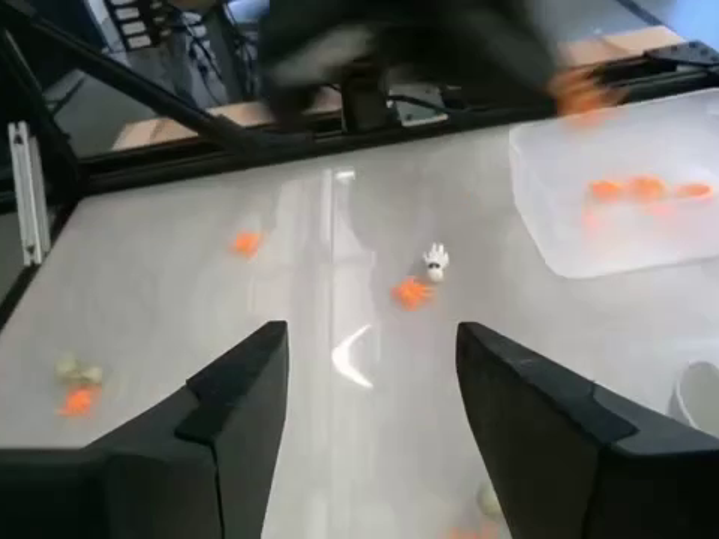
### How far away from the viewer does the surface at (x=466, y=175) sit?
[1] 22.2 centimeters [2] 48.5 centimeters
[2] 48.5 centimeters

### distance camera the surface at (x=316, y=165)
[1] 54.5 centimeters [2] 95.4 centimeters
[1] 54.5 centimeters

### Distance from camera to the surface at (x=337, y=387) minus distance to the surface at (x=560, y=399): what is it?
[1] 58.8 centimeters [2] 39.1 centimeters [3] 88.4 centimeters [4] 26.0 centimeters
[4] 26.0 centimeters

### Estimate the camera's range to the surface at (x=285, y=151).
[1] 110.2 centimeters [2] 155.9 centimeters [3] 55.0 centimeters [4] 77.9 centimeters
[3] 55.0 centimeters

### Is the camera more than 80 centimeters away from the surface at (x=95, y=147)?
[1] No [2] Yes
[1] No

